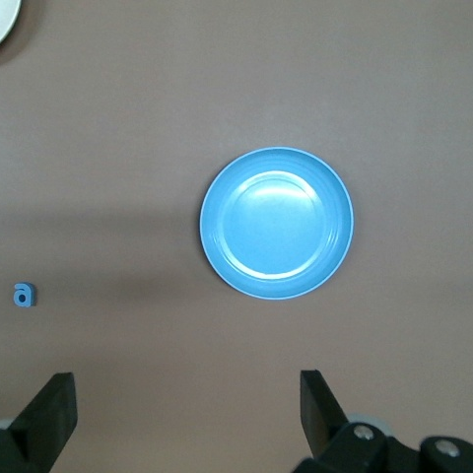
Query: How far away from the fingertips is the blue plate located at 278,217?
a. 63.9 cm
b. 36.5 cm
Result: b
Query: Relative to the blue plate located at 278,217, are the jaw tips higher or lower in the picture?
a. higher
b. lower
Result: b
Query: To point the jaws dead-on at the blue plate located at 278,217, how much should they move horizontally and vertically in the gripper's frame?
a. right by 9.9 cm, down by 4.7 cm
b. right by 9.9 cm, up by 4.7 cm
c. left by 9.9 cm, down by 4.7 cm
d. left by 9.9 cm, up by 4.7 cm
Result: b
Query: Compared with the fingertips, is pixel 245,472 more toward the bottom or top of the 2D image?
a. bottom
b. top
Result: a
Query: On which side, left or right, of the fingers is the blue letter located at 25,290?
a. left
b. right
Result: a
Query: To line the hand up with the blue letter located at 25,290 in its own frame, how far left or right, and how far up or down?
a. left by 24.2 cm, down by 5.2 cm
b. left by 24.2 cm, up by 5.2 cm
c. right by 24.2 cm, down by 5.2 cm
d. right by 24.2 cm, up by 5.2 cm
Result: a
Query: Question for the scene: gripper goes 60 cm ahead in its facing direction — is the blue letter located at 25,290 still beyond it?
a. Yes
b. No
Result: b
